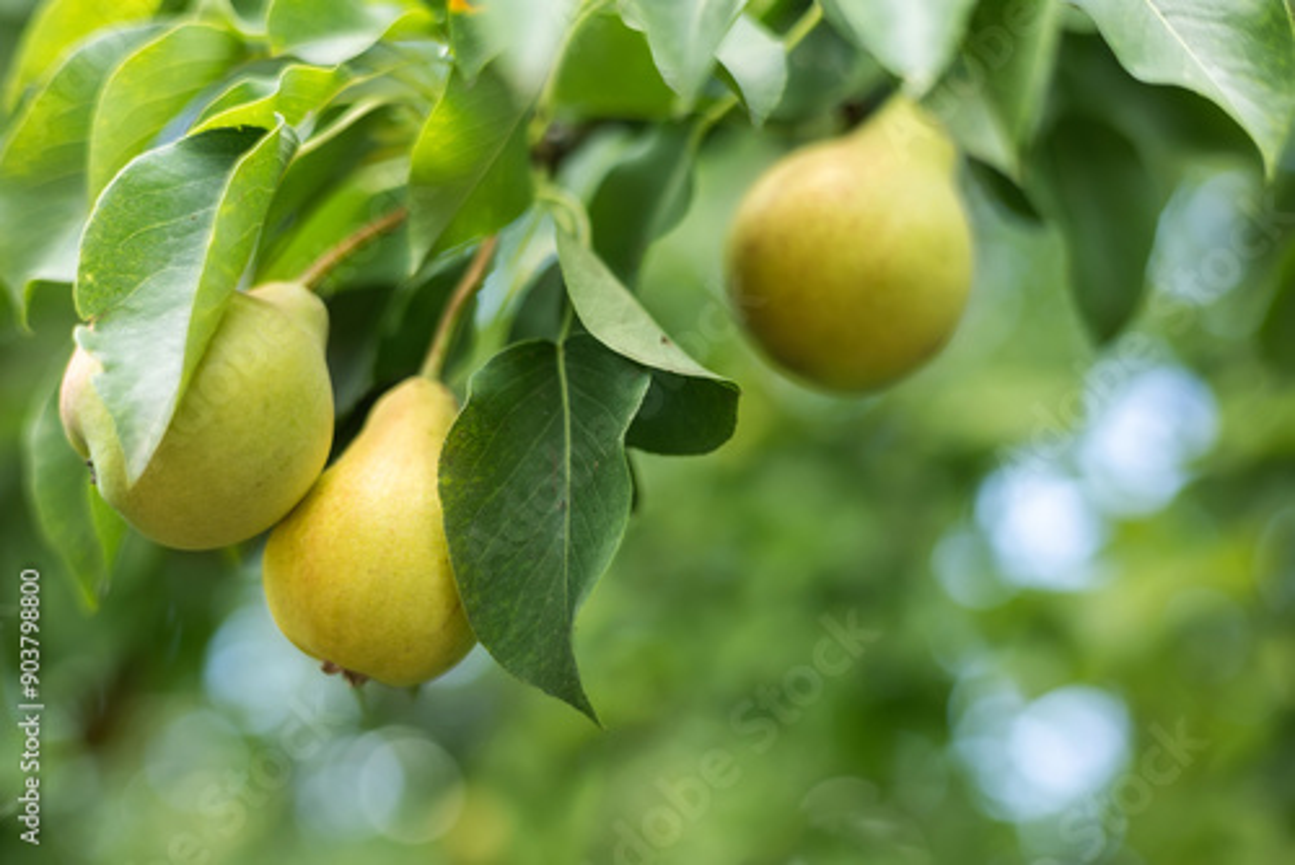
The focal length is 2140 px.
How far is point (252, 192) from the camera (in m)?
0.55
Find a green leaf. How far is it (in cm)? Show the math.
Location: (540, 501)
Opposite edges: (519, 677), (555, 345)
Size in pixels = √((555 - 519)² + (677 - 345)²) = 334 px
Real size ≈ 8.8 cm
Depth = focal length × real size / size in pixels = 2140 × 8.8 / 334 = 56.4 cm
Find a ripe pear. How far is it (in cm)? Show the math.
Location: (374, 550)
Opposite edges: (356, 677), (407, 379)
Size in pixels = √((407 - 356)² + (677 - 379)²) = 302 px
Real size ≈ 8.1 cm
Depth = focal length × real size / size in pixels = 2140 × 8.1 / 302 = 57.4 cm
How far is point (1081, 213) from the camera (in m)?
0.80
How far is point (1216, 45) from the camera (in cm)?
54.7
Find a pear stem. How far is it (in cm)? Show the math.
Location: (457, 309)
Opposite edges: (426, 376), (490, 236)
Size in pixels = √((490 - 426)² + (376 - 236)²) = 154 px
Real size ≈ 4.8 cm
Depth = focal length × real size / size in pixels = 2140 × 4.8 / 154 = 66.7 cm
